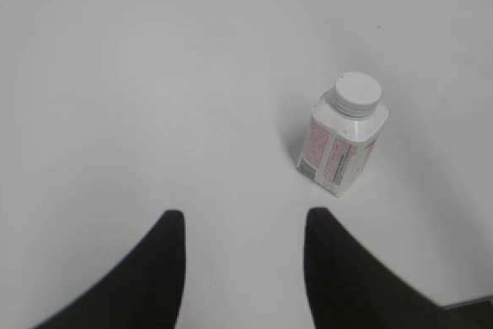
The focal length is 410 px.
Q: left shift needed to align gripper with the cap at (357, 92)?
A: No.
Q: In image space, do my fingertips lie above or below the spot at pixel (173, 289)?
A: In the picture, the fingertips are above the spot at pixel (173, 289).
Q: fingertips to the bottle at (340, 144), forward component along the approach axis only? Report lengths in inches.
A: 8.3 inches or so.
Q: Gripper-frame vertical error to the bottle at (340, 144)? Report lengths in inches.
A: You'd move 2.6 inches down.
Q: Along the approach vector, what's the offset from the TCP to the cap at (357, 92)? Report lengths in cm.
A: 21.0 centimetres forward.
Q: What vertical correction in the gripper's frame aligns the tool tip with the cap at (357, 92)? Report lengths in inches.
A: Move the gripper 0.8 inches down.
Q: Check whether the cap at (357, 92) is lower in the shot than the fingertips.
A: No.
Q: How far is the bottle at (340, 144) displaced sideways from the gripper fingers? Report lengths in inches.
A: Something like 3.2 inches to the right.
